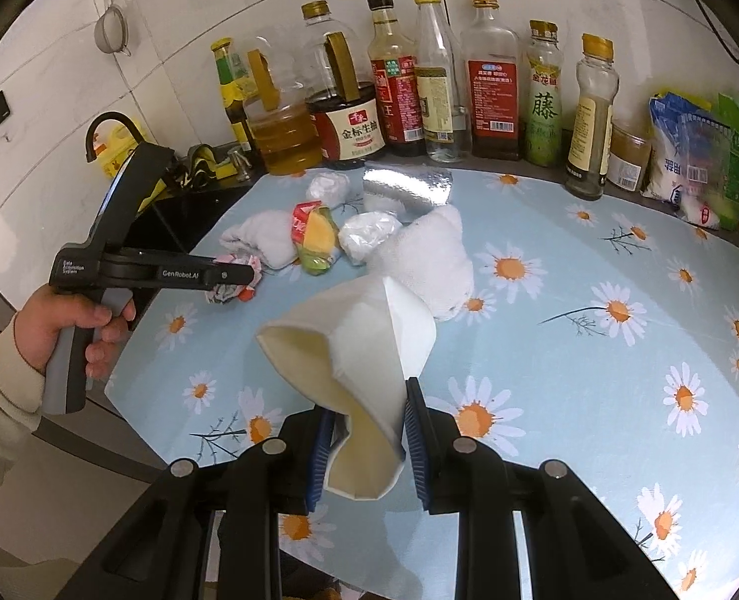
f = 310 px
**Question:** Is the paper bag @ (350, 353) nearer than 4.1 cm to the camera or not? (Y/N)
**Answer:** N

